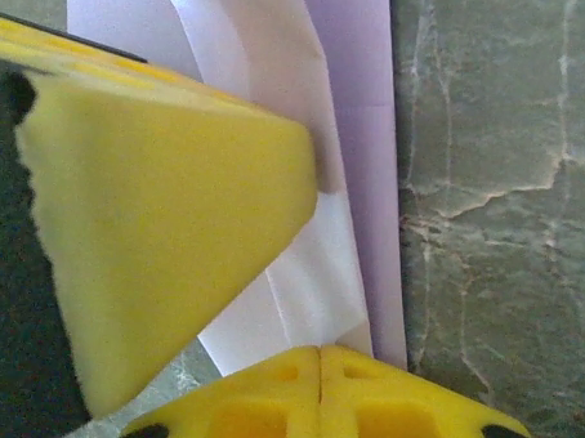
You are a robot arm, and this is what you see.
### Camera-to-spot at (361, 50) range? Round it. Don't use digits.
eight centimetres

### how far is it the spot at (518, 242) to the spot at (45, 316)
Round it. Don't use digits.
six centimetres

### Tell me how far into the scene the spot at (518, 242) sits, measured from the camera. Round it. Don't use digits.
seven centimetres

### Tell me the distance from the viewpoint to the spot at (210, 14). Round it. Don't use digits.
ten centimetres

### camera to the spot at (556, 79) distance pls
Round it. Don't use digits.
six centimetres

